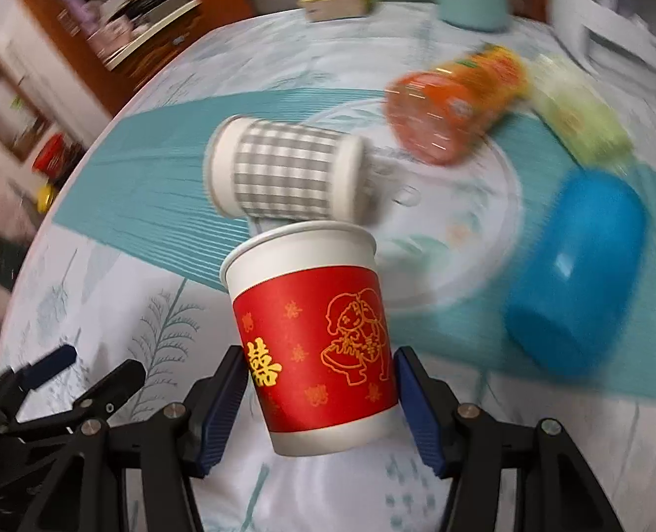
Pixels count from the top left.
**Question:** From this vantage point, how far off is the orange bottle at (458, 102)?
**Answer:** 154mm

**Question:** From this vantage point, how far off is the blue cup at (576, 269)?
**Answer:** 97mm

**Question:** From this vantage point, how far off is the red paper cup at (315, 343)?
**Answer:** 90mm

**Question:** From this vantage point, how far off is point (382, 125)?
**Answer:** 230mm

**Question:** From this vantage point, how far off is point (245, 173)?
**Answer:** 157mm

